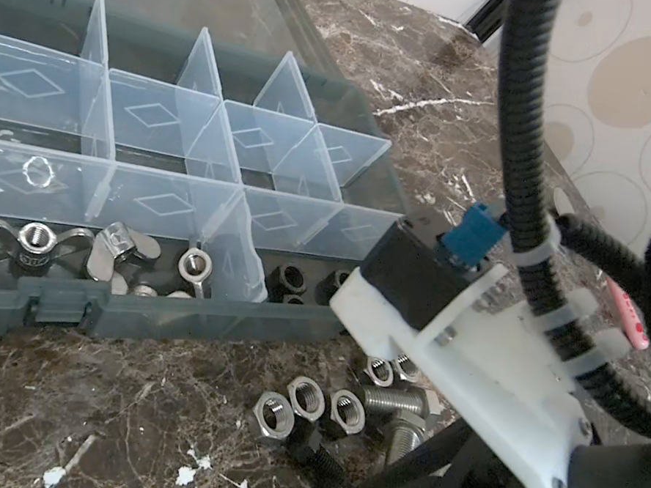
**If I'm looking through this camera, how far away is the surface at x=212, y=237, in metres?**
0.286 metres

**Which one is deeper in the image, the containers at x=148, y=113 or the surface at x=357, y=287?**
the containers at x=148, y=113

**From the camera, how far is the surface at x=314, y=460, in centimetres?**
27.9 centimetres

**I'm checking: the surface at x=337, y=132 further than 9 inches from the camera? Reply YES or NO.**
YES

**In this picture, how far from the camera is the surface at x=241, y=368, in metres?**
0.283 metres

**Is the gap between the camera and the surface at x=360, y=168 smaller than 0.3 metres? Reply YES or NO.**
NO

